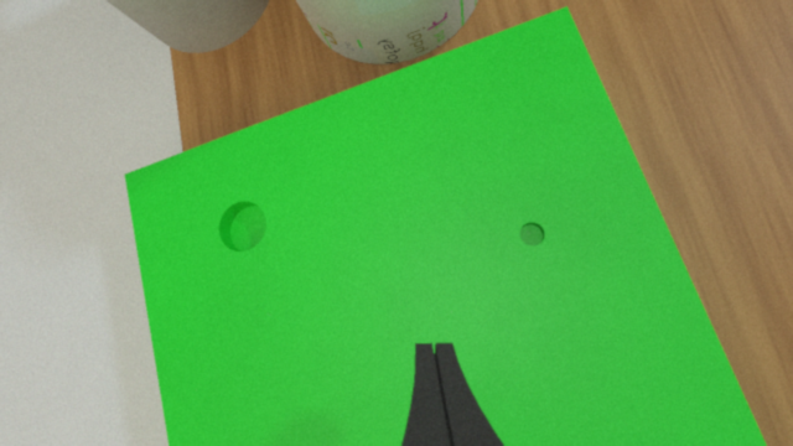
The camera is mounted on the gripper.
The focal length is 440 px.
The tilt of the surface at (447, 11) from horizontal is 90 degrees.
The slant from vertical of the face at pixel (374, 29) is 0 degrees.
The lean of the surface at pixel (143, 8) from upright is 3 degrees.
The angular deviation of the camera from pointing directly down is 15 degrees.
